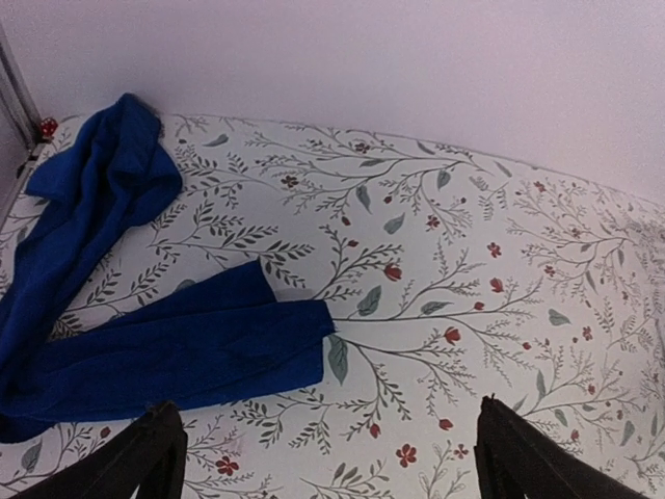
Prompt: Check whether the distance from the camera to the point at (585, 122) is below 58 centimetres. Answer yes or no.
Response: Yes

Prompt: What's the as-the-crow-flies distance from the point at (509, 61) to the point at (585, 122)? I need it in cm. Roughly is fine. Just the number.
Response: 15

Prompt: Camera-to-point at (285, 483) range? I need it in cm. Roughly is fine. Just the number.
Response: 20

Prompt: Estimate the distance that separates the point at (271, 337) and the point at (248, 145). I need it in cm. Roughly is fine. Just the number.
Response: 20

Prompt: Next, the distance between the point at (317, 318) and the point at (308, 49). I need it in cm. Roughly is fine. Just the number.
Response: 24

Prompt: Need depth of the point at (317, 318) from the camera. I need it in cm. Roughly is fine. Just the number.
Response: 25

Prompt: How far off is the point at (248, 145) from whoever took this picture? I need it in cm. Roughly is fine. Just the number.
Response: 35

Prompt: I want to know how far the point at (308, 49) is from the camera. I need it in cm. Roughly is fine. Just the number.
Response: 30

